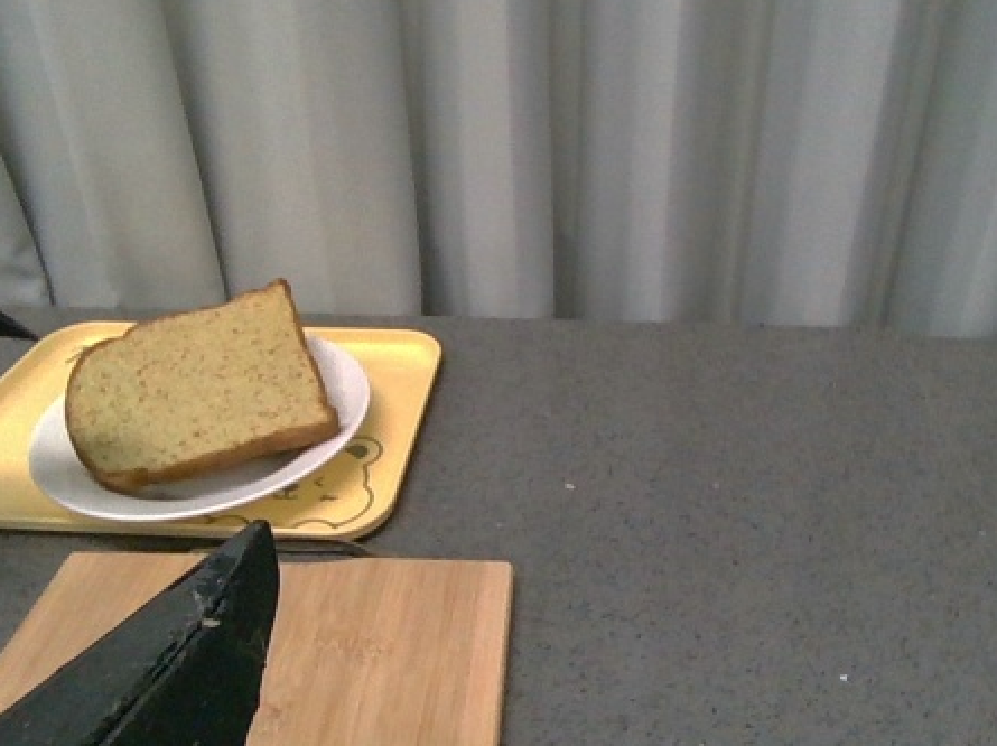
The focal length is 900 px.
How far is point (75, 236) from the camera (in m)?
0.711
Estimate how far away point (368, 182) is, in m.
0.675
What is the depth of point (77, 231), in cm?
70.7
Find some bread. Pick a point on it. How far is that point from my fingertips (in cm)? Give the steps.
Where the fingertips would meet: at (622, 545), depth ~ 10.0 cm
Bread: at (200, 390), depth ~ 53.2 cm
Forward = object depth - fingertip depth = 53.2 - 10.0 = 43.2 cm
Right of the fingertips ~ -21.8 cm
Down from the fingertips ~ 0.5 cm
Straight-line distance = sqrt(forward**2 + right**2 + down**2) = sqrt(43.2**2 + (-21.8)**2 + 0.5**2) = 48.4 cm
